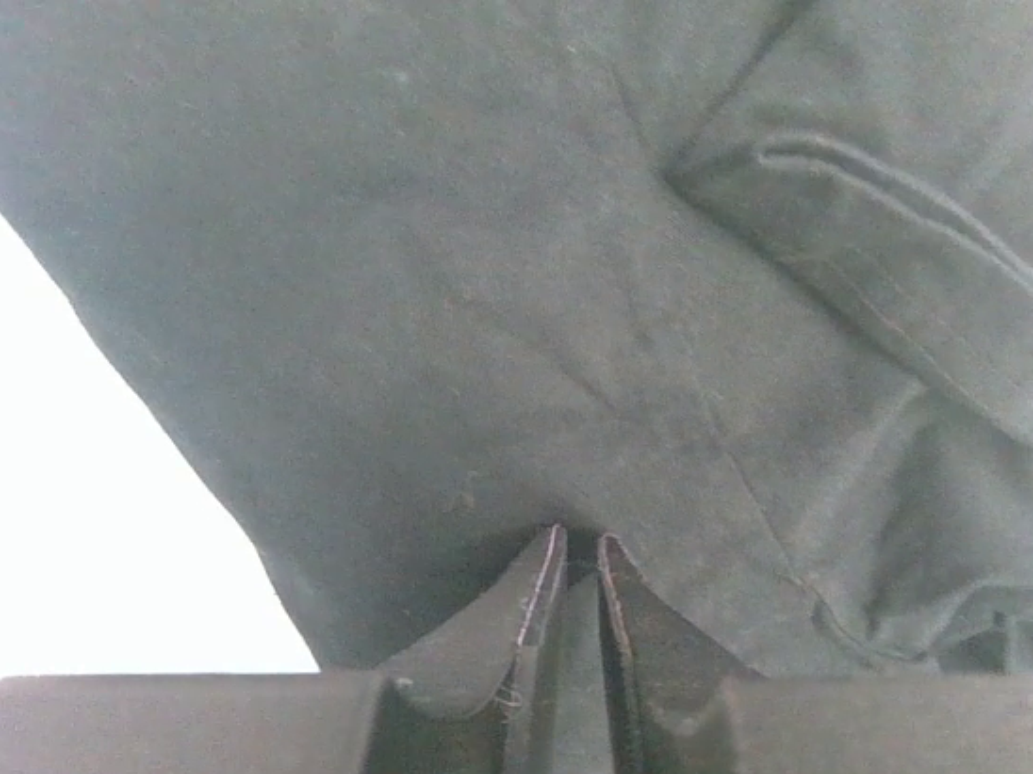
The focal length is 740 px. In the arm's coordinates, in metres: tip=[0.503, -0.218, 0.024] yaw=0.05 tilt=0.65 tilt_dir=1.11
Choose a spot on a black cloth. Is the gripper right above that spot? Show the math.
Black cloth: pixel (562, 319)
Going straight down, the gripper lands at: (575, 548)
Error right in the picture: about -0.003 m
Error up in the picture: about 0.045 m
Picture right, in the arm's axes = (cos(yaw), sin(yaw)) = (cos(0.05), sin(0.05)) = (0.999, 0.050)
Picture up, in the arm's axes = (-sin(yaw), cos(yaw)) = (-0.050, 0.999)
Move = error right * picture right + error up * picture up = -0.003 * (0.999, 0.050) + 0.045 * (-0.050, 0.999) = (-0.005, 0.045) m
Goal = tip + move = (0.503, -0.218) + (-0.005, 0.045) = (0.498, -0.173) m
Length of the move = sqrt((-0.005)^2 + 0.045^2) = 0.045 m
Lined up (within 0.02 m)? 0.045 >= 0.02, so no
